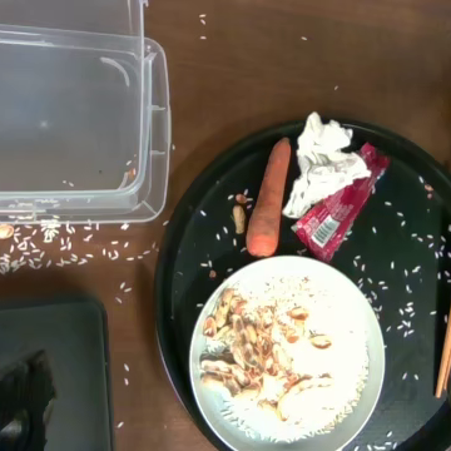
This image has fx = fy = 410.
Question: What planar nudge makes the fingers point straight at the round black tray at pixel [411, 421]? No need to be exact. Use a full sentence.
Answer: For the TCP to aim directly at the round black tray at pixel [411, 421], the required in-plane correction is 6 inches to the right and 11 inches down.

Question: Estimate how much forward motion is left before the fingertips draw level with the red wrapper at pixel [322, 227]. No need to be exact. Use a full sentence.
Answer: The along-axis distance from the fingertips to the red wrapper at pixel [322, 227] works out to 12 inches.

Question: Tell me whether the red wrapper at pixel [322, 227] sits left of the fingers. Return a boolean.
Answer: false

Question: Tell me the gap between the fingertips and the carrot at pixel [263, 223]. No need to be exact. Use a full sentence.
Answer: The carrot at pixel [263, 223] sits 11 inches from the gripper's fingertips.

